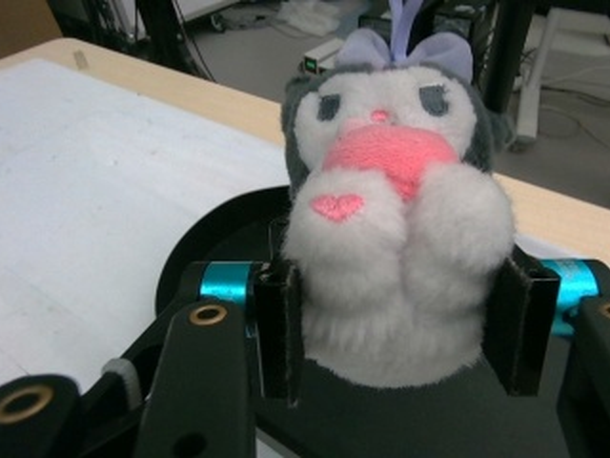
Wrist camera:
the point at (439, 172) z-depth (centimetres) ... 8
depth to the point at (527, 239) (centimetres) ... 29
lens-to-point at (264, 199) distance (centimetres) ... 29
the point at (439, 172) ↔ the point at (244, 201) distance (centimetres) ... 22
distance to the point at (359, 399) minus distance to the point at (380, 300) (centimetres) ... 13
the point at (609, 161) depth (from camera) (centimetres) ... 132
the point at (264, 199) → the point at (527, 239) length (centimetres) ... 20
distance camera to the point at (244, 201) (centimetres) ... 28
